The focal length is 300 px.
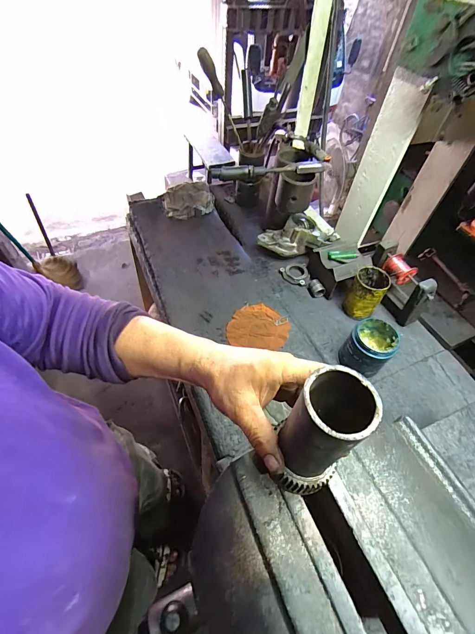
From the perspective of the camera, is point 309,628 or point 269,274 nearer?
point 309,628

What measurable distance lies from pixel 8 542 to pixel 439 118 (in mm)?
1292

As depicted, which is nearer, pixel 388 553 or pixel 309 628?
pixel 309 628

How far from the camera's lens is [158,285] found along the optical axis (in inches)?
32.00

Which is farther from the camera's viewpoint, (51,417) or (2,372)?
(51,417)

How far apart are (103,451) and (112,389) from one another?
1121 mm

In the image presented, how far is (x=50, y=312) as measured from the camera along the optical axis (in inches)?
13.60

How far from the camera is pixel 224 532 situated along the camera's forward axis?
279mm

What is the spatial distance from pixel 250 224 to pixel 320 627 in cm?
90.0

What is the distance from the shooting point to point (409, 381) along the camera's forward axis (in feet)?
2.22

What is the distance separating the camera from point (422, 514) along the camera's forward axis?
290 mm

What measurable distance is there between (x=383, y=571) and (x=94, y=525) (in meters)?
0.26

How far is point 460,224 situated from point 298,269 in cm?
43.7

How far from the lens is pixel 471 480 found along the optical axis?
1.348 feet

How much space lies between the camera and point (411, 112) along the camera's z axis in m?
0.74

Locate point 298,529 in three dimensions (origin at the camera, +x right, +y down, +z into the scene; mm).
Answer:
(53, 186, 265)

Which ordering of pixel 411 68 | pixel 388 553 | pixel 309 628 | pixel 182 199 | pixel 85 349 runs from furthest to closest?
pixel 182 199 → pixel 411 68 → pixel 85 349 → pixel 388 553 → pixel 309 628

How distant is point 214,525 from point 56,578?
13.1 cm

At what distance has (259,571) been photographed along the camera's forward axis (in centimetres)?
25.5

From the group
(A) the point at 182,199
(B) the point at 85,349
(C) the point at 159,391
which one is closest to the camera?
(B) the point at 85,349

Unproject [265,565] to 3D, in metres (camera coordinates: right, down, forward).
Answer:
(0.024, 0.209, 0.254)

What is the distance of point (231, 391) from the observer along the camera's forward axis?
0.28m

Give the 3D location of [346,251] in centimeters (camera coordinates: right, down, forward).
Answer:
(28.0, -16.8, 77.9)
